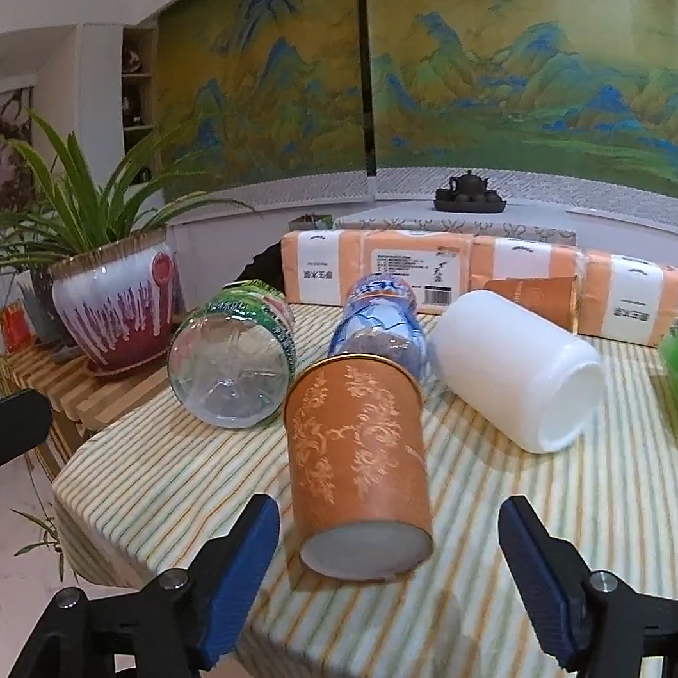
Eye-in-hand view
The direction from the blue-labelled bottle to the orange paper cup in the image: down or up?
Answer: Down.
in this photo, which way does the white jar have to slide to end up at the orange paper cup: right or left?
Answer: Left.
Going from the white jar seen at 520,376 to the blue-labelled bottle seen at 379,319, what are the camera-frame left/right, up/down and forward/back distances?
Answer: Left 2.9 inches; up 1.5 inches; forward 1.7 inches.
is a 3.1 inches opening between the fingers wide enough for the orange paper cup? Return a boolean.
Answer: True
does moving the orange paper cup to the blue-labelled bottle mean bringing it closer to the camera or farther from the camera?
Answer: Farther.
